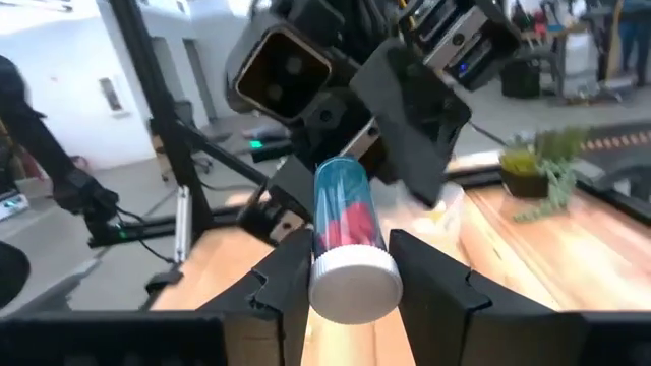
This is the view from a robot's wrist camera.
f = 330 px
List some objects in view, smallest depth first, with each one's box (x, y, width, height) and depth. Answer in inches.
1. clear plastic container: [309, 157, 93, 167]; 3.6 in
2. potted green plant: [514, 127, 73, 95]; 21.4 in
3. potted green plant: [499, 134, 49, 64]; 21.9 in
4. office chair: [581, 120, 70, 83]; 94.4 in

